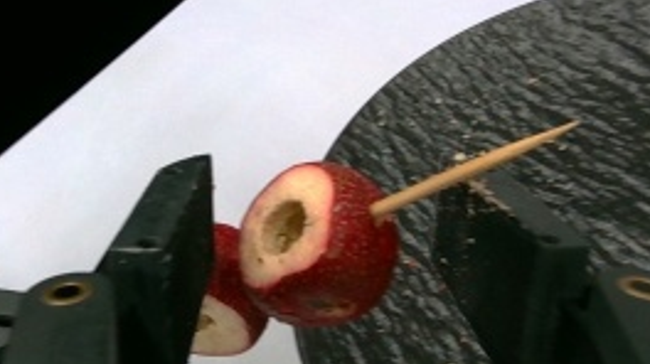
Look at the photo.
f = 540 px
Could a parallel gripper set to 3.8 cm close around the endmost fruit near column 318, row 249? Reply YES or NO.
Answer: YES
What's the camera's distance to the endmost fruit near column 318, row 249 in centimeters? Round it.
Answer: 8 cm or so.
